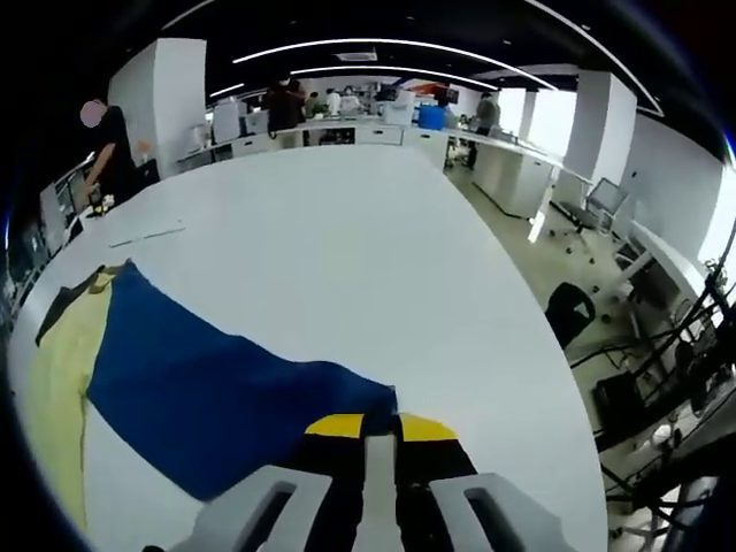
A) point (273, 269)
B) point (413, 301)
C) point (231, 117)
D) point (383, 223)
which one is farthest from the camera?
point (231, 117)

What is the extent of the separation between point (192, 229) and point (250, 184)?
0.630ft

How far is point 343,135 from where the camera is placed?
3839 mm

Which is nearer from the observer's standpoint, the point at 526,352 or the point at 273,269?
the point at 526,352

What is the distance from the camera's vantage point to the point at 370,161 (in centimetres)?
52.2

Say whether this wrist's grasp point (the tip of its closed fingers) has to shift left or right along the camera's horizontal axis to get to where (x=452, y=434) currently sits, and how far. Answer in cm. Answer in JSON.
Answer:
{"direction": "right", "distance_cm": 1.8}

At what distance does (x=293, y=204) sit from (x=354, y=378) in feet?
0.933

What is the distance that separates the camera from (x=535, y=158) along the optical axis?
1.773 meters

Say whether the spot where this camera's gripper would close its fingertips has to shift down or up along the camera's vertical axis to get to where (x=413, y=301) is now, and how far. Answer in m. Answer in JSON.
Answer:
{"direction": "up", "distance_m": 0.052}

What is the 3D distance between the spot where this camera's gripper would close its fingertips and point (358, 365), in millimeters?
29

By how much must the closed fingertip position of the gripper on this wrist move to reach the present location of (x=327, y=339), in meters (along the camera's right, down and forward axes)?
(-0.043, -0.028, 0.025)

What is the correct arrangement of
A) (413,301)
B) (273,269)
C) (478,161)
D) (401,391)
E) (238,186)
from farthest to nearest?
(478,161) → (238,186) → (273,269) → (413,301) → (401,391)

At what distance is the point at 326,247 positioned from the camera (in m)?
0.229

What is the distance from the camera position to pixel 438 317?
16.6cm

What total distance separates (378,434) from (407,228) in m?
0.213

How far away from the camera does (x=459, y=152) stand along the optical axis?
371.1cm

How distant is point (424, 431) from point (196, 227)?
406 mm

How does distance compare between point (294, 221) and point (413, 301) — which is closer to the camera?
point (413, 301)

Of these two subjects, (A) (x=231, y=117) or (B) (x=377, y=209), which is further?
(A) (x=231, y=117)

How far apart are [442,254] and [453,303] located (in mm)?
65

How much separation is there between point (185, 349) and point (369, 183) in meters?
0.364

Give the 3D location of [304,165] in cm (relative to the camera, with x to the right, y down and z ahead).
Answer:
(-17.7, -32.7, 51.7)

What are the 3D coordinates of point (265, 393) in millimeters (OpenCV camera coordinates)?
(-64, 55, 122)

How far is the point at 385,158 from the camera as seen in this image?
0.559m

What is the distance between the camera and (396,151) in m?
0.649

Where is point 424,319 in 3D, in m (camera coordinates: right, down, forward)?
(0.034, 0.015, 0.165)

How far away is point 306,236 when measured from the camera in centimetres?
24.7
